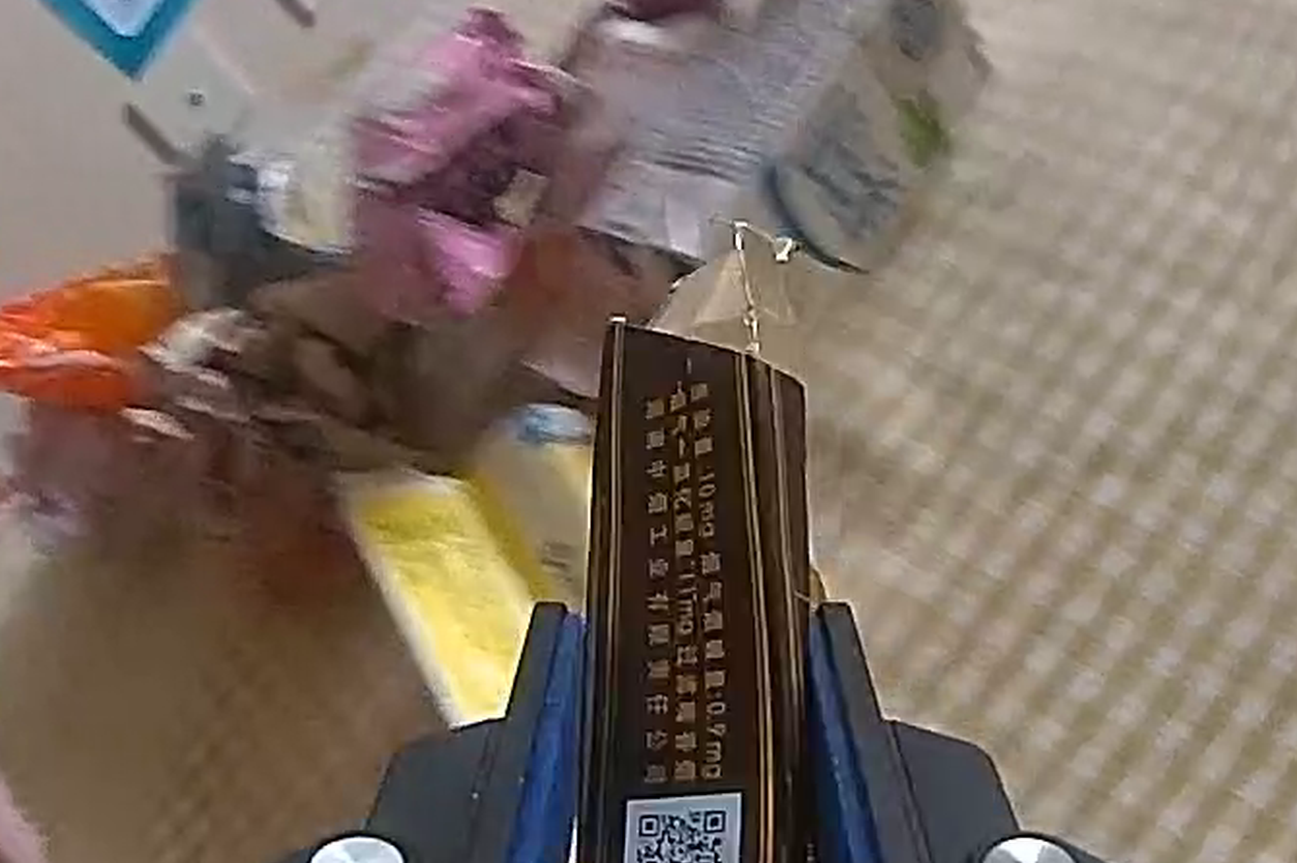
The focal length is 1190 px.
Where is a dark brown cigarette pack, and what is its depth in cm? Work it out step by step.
Pixel: (695, 622)
Edges: (593, 665), (806, 665)
Size in pixels = 806 - 593 = 213 px
Real size ≈ 2.0 cm
Depth = focal length × real size / size in pixels = 1190 × 2.0 / 213 = 11.2 cm
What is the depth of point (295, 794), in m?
0.29
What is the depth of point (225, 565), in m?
0.35
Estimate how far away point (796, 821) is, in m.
0.10
